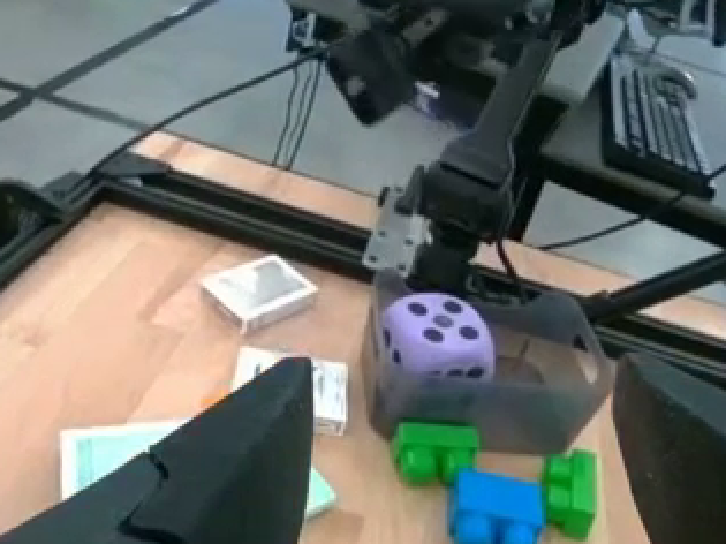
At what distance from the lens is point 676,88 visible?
51.49 inches

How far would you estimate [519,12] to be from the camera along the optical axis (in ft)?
1.455

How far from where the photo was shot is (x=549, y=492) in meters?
0.571

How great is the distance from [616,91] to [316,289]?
72.6 cm

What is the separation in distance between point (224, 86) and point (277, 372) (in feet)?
10.845

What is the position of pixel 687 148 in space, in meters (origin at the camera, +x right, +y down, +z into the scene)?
(0.471, -0.179, 1.056)

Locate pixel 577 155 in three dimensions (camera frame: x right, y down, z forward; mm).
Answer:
(302, -164, 1034)

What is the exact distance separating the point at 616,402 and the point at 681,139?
3.582 ft

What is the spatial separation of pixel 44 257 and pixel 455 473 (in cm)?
41.7

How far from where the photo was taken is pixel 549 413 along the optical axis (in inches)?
23.69

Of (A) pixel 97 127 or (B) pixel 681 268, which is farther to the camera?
(A) pixel 97 127

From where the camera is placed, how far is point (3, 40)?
3104 millimetres

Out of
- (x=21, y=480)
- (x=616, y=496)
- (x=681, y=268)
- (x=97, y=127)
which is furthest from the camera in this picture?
(x=97, y=127)

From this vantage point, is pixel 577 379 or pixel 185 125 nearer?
pixel 577 379

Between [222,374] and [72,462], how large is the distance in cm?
14.7

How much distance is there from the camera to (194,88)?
125.10 inches

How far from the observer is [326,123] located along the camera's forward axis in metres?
3.090

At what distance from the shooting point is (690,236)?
1010 millimetres

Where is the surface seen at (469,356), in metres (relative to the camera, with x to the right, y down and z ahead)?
(0.084, 0.066, 0.587)

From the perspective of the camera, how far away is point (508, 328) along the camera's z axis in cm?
72.1

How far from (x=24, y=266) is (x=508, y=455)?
0.452 metres

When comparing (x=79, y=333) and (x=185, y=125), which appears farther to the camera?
(x=185, y=125)

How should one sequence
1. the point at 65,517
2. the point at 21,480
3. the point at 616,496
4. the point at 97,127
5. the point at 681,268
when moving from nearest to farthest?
the point at 65,517 < the point at 21,480 < the point at 616,496 < the point at 681,268 < the point at 97,127
